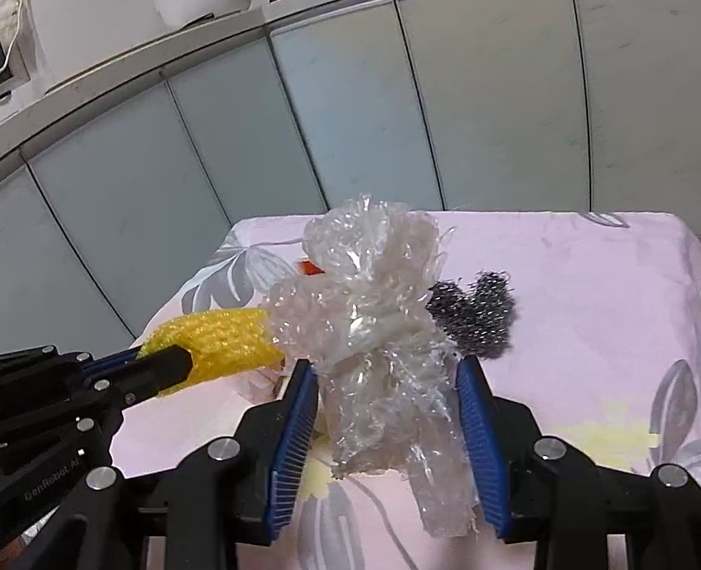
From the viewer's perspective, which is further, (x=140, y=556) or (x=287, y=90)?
(x=287, y=90)

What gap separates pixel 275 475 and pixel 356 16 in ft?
3.43

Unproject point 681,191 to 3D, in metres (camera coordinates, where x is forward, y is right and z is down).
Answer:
(0.764, 0.775, -0.213)

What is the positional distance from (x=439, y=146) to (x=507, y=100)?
0.725ft

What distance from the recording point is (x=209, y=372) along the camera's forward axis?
19.3cm

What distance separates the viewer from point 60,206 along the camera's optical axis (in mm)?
630

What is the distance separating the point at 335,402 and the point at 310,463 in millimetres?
182

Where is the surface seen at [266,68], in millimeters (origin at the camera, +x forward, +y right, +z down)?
(1032, -238, -580)

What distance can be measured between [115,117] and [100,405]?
76.6 cm

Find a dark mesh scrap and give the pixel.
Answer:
(475,309)

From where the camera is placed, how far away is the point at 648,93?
67.2 centimetres

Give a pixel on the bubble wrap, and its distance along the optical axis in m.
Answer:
(378, 329), 0.115 m

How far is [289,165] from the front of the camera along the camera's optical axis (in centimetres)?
116.6

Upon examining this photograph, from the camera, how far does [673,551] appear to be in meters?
0.04

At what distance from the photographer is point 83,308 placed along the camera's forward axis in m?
0.69

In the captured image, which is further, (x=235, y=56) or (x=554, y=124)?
(x=235, y=56)

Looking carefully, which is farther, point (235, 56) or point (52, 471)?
point (235, 56)

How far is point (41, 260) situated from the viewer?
608 mm

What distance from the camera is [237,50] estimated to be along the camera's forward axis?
3.064ft
